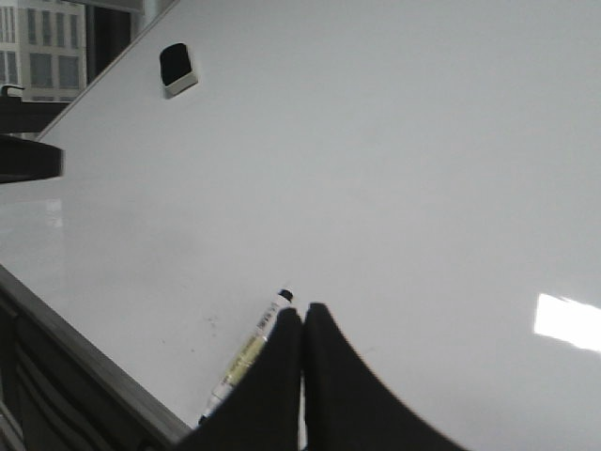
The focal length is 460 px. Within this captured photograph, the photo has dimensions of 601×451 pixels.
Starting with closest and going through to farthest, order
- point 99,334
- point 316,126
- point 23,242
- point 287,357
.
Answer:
point 287,357 → point 99,334 → point 316,126 → point 23,242

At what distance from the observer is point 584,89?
1.425 feet

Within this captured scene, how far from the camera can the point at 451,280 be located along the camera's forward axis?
385mm

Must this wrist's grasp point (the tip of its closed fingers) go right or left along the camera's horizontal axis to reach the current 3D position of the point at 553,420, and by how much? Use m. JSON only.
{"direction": "right", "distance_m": 0.162}

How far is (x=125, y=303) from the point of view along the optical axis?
52.3 cm

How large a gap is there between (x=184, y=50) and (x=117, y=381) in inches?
21.62

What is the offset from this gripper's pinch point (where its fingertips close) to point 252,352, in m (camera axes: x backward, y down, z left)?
(-0.278, 0.086, 0.046)

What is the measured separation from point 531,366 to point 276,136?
38.9 centimetres

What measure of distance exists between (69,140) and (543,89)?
751 millimetres

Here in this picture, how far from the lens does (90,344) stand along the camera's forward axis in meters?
0.507

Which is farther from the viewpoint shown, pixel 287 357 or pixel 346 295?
pixel 346 295

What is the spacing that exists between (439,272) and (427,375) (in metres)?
0.088

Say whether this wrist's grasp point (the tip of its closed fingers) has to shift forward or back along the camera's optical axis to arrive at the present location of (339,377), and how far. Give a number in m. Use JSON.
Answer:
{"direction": "back", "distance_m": 0.037}

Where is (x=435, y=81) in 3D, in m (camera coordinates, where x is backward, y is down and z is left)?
(-0.526, -0.153, -0.149)

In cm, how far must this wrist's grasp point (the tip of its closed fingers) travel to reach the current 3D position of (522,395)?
26.5

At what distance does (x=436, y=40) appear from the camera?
564 mm

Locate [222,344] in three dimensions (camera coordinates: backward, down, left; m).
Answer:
(-0.438, 0.122, 0.078)

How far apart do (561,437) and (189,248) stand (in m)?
0.397

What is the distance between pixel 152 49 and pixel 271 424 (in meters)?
0.957

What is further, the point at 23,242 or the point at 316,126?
the point at 23,242

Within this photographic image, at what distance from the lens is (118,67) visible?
0.925 meters

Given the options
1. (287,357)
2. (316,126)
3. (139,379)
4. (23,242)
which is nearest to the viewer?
(287,357)

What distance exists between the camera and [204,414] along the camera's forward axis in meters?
0.379

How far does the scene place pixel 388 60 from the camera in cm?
58.3

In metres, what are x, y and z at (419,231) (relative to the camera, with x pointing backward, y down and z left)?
(-0.425, 0.015, -0.106)

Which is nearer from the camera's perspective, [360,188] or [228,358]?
[228,358]

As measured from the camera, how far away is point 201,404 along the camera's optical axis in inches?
16.15
